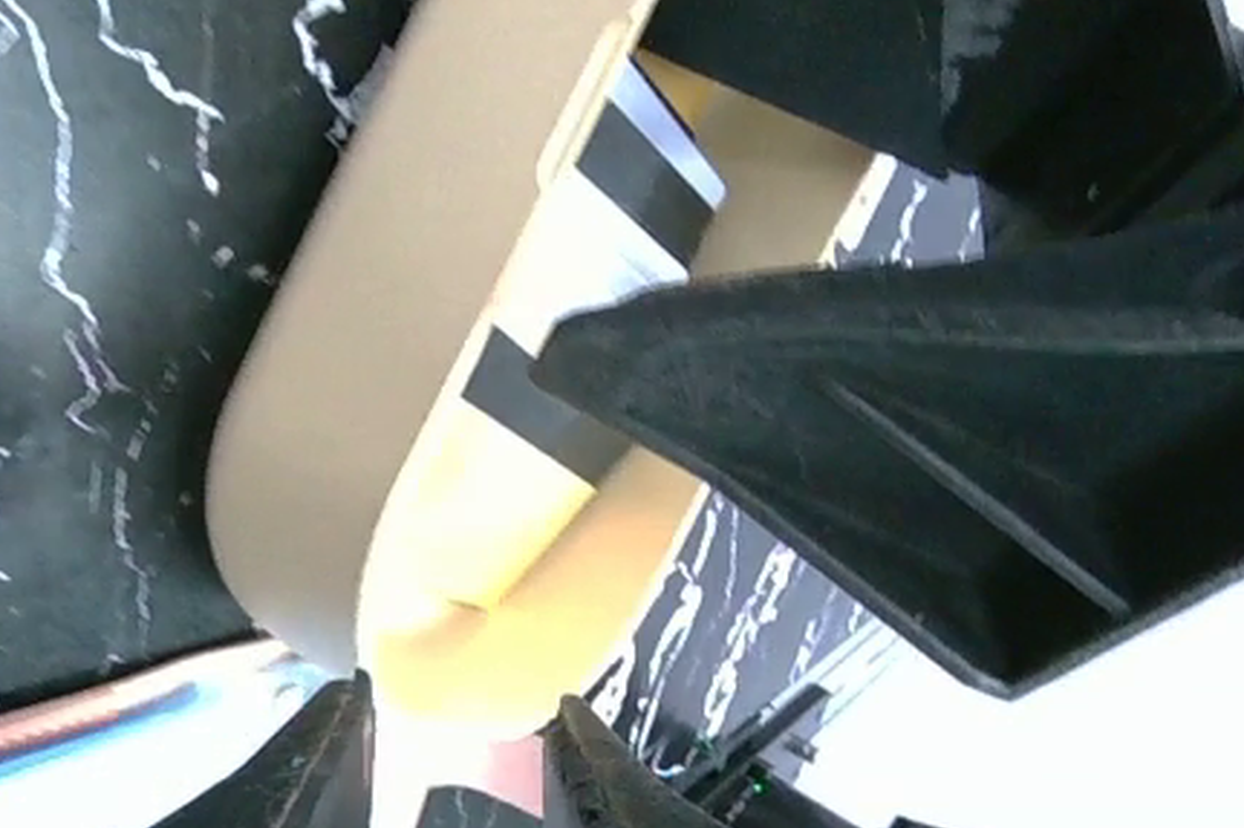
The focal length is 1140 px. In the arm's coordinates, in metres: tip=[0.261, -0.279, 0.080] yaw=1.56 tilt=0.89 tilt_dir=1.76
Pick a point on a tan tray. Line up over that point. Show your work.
Tan tray: at (344, 419)
Going straight down, the gripper lands at: (146, 503)
Offset right in the picture ≈ 0.017 m
Offset up in the picture ≈ 0.021 m
Picture right, in the arm's axes = (cos(yaw), sin(yaw)) = (cos(1.56), sin(1.56)) = (0.011, 1.000)
Picture up, in the arm's axes = (-sin(yaw), cos(yaw)) = (-1.000, 0.011)
Move = offset right × picture right + offset up × picture up = 0.017 × (0.011, 1.000) + 0.021 × (-1.000, 0.011) = (-0.021, 0.017) m
New position = tip + move = (0.261, -0.279) + (-0.021, 0.017) = (0.240, -0.262) m
Length of the move = √((-0.021)² + 0.017²) = 0.027 m
Lined up before the move (within 0.02 m)? 0.027 ≥ 0.02, so no
